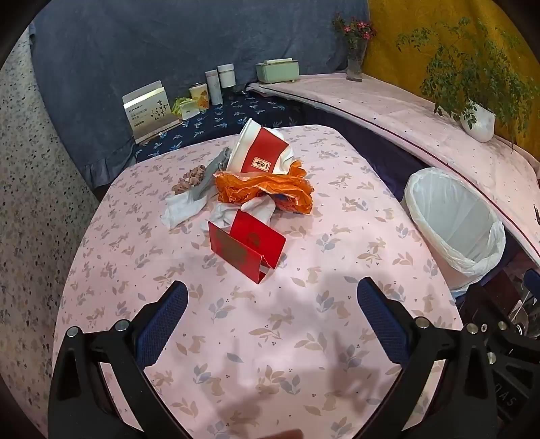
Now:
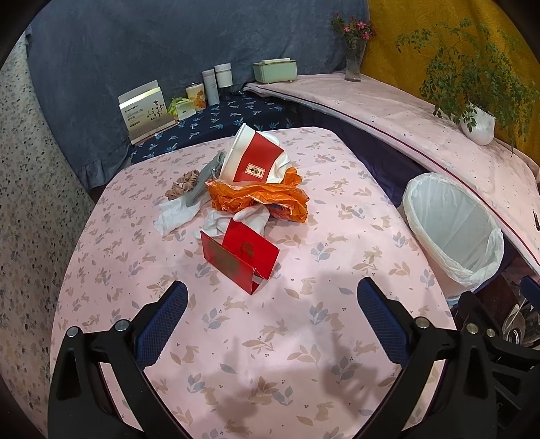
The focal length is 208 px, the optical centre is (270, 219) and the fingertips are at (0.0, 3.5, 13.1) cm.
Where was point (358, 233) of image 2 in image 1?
[362, 225]
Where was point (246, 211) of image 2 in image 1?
[253, 202]
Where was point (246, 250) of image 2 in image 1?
[252, 240]
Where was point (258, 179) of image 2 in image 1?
[264, 171]
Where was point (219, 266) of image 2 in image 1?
[226, 256]
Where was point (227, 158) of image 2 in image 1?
[234, 152]
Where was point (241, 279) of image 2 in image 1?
[248, 269]
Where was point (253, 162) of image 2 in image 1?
[260, 156]
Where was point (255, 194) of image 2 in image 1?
[262, 184]
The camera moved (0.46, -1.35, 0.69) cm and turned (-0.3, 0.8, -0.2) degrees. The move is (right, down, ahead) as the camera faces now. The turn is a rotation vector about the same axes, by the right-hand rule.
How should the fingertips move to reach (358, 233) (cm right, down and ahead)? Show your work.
In image 1: (362, 225)
Lens distortion: small
With the camera's turn undone = (362, 225) rotated by (0.3, -0.8, 0.2) degrees = (359, 224)
Parallax in y = 224 - 233 = -9 px, too small to triangulate
Estimated depth ≈ 29.1 cm
Right of the camera ≈ 13.1 cm
Down from the camera ≈ 2.1 cm
From the fingertips = (right, down, depth) - fingertips = (13.1, 2.1, 29.1) - (0.0, 3.5, 13.1) = (13.1, -1.4, 16.0) cm
If I closed now, would that point be between the fingertips? no
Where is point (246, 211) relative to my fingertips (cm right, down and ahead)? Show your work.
In image 1: (253, 202)
Lens distortion: too large to triangulate
Estimated depth ≈ 24.8 cm
Right of the camera = (x - centre x) * depth / focal length = (246 - 270) * 24.8 / 208 = -2.9 cm
Down from the camera = (y - centre y) * depth / focal length = (211 - 219) * 24.8 / 208 = -1.0 cm
From the fingertips = (right, down, depth) - fingertips = (-2.9, -1.0, 24.8) - (0.0, 3.5, 13.1) = (-2.9, -4.5, 11.7) cm
If I closed now, would that point be between the fingertips? no
